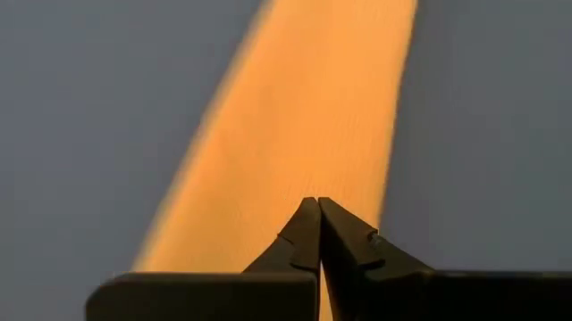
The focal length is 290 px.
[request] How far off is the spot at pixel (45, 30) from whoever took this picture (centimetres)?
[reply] 25.3 cm or so.
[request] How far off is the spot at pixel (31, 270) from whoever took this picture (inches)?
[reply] Roughly 6.4 in from the viewpoint.
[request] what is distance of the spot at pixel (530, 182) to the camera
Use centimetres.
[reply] Roughly 16.6 cm.
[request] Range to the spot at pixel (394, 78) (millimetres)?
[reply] Its depth is about 202 mm.
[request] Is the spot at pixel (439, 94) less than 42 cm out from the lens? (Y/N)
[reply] Y
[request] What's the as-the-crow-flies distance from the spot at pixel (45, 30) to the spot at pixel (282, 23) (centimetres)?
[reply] 21.4 cm or so.
